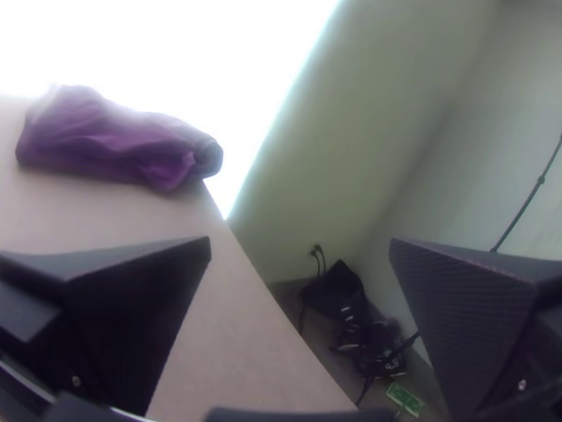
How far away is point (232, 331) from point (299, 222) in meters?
0.955

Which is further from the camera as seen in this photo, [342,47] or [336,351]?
[336,351]

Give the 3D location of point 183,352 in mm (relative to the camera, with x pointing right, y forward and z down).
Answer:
(-74, 193, 108)

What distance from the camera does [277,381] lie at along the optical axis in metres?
0.207

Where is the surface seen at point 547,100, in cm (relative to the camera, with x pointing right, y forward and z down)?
(119.6, 82.2, -44.6)

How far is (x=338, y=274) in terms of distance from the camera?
1529 mm

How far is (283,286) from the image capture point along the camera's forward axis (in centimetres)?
144.3

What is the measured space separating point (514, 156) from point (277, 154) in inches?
41.51

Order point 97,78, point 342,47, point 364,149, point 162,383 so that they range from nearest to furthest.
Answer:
point 162,383, point 97,78, point 342,47, point 364,149

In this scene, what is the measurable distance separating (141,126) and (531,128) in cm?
143.4

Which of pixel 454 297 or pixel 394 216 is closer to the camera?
pixel 454 297

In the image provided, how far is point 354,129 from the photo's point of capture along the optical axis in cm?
99.6

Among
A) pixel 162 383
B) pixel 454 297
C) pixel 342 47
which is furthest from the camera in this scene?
pixel 342 47

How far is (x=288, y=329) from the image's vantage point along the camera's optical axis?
261mm

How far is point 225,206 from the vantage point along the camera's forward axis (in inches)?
37.24

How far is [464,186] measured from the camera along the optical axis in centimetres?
116.6

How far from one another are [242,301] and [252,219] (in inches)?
30.64

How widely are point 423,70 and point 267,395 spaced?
3.915ft

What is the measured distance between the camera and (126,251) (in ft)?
0.223

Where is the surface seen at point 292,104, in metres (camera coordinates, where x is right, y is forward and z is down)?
(0.033, 0.815, -0.312)

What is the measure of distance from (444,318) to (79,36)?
714mm

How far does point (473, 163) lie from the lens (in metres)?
1.132
